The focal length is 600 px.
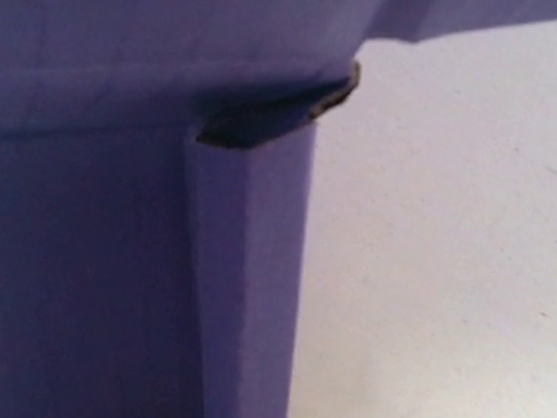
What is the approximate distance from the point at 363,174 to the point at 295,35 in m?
0.024

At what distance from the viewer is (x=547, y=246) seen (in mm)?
117

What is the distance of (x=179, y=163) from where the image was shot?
85mm

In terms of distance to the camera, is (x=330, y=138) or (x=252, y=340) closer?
(x=252, y=340)

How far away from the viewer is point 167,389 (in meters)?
0.090

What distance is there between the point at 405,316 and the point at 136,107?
0.058 metres

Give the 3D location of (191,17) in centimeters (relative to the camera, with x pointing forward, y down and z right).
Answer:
(7.6, -2.4, -1.1)

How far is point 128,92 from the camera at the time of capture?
77 millimetres

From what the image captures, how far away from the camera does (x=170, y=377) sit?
9.0 centimetres

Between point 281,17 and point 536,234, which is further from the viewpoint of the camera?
point 536,234

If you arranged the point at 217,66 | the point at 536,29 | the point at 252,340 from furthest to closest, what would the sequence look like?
the point at 536,29 → the point at 217,66 → the point at 252,340

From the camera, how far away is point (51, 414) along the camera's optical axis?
0.084 meters

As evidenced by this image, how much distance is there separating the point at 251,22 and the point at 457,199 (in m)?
0.048

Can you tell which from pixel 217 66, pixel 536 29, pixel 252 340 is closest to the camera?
pixel 252 340

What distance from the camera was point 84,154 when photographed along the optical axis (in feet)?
0.264

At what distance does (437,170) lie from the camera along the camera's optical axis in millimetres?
101

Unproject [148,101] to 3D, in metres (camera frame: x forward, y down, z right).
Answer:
(0.079, -0.014, -0.017)

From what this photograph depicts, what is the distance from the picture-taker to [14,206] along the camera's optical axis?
0.259 ft

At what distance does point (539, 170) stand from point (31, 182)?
0.087 metres

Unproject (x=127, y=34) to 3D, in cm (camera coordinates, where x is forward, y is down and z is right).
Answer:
(7.3, -2.1, -1.9)

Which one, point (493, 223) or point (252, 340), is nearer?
point (252, 340)

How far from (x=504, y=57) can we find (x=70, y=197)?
0.241 feet

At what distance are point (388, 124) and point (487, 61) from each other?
2.1 centimetres
